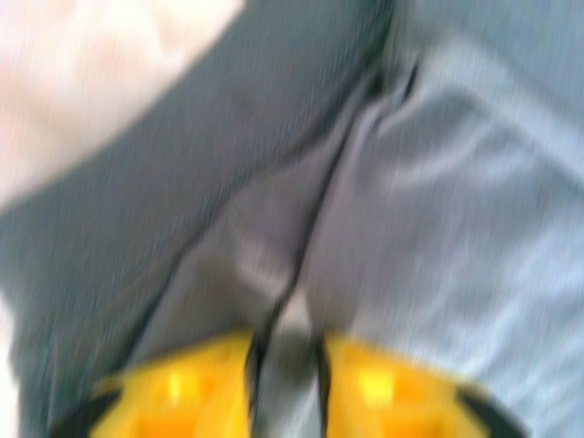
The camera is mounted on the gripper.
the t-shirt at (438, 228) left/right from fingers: right: 0.04 m
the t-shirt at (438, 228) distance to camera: 0.09 m
